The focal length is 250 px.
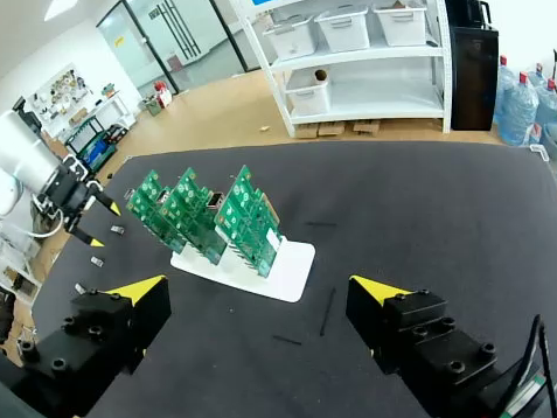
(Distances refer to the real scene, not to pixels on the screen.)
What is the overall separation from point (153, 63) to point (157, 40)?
1.870 feet

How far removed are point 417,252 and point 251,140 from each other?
6.058ft

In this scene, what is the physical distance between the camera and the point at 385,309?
7.7cm

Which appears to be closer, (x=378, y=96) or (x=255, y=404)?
(x=255, y=404)

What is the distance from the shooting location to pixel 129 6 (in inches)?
93.92

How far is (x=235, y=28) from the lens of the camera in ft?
8.548

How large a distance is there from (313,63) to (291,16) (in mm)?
476

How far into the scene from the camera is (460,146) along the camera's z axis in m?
0.320

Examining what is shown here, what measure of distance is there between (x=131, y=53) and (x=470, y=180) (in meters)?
5.123

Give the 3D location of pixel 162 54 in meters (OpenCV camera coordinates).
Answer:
(-1.933, -2.592, 3.219)

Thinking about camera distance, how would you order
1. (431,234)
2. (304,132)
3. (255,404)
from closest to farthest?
(255,404), (431,234), (304,132)

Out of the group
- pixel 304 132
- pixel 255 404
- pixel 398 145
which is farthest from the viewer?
pixel 304 132

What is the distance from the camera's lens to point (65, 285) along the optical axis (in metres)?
0.449

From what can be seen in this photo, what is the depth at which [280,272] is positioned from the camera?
11.89 inches

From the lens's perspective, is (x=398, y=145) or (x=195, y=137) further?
(x=195, y=137)

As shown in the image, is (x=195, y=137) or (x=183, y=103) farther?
(x=183, y=103)

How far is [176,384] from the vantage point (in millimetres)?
244

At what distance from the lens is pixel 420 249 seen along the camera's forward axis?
0.848ft

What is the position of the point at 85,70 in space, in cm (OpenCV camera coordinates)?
(-348.1, -246.3, 290.2)

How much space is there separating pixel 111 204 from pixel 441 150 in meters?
0.687

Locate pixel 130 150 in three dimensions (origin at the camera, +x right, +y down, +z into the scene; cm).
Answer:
(-213.3, -82.8, 302.3)

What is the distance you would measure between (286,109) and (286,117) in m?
0.059

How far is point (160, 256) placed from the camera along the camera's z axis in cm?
40.6
